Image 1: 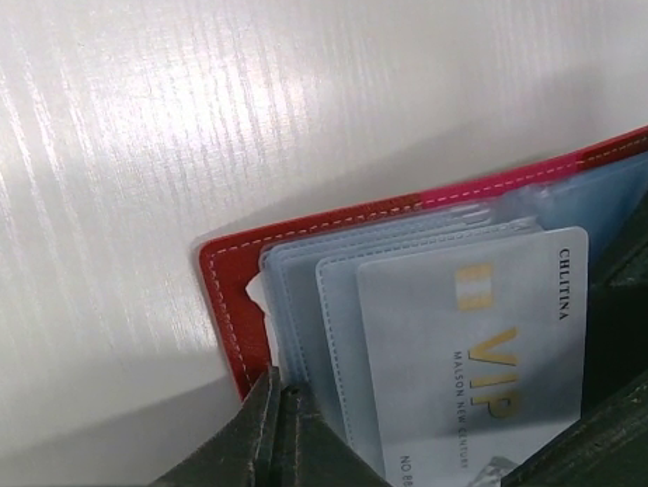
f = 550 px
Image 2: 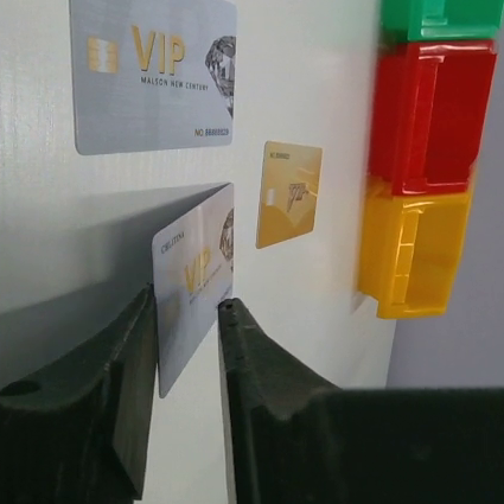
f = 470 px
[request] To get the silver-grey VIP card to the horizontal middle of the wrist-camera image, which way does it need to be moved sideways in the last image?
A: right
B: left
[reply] A: right
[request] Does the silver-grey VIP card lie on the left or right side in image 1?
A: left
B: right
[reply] B: right
